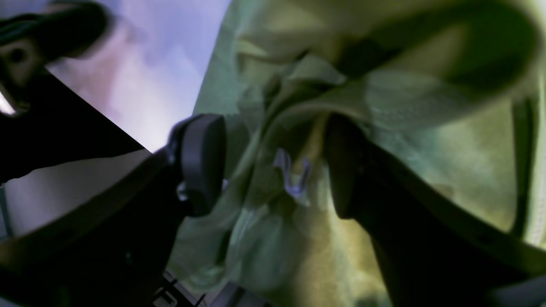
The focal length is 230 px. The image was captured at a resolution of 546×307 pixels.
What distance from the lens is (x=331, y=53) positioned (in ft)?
0.399

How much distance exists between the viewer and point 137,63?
0.667ft

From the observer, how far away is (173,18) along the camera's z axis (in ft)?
0.574

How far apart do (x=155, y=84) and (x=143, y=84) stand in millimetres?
16

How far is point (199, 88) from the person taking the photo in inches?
7.21

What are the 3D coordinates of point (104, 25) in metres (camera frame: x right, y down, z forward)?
(-0.150, -0.113, 0.205)

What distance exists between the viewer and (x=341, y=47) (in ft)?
0.394

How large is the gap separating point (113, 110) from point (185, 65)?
0.358 feet

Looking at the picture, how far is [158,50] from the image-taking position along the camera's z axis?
0.624ft

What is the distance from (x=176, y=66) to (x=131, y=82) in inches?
2.32

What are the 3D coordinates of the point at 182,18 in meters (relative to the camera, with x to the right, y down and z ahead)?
(-0.067, -0.100, 0.172)

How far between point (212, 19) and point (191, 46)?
0.027m

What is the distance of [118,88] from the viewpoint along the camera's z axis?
222 millimetres

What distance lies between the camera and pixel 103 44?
213 mm

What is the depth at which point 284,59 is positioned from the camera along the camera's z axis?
12.7 cm

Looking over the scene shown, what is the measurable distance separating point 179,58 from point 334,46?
0.125 metres

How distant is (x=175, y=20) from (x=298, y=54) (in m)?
0.111

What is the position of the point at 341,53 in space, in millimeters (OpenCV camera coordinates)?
(35, -52, 121)

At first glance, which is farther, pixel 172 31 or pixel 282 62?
pixel 172 31
